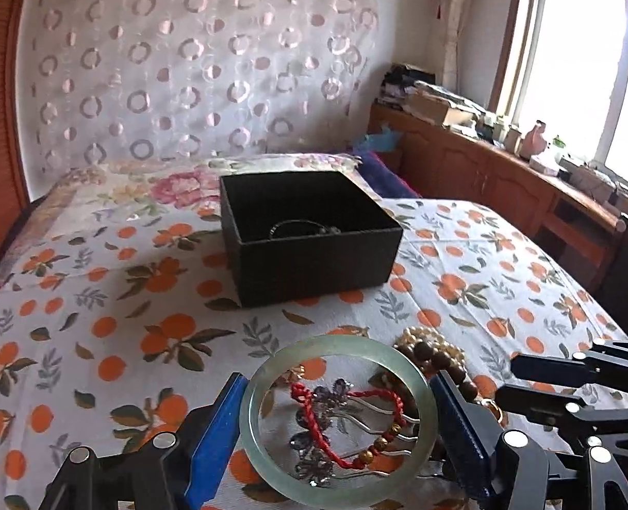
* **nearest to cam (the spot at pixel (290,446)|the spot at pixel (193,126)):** The spot at pixel (290,446).
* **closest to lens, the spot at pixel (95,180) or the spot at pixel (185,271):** The spot at pixel (185,271).
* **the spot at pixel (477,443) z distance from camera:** 65 millimetres.
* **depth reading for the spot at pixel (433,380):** 102 millimetres.
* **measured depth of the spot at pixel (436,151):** 1668 millimetres.
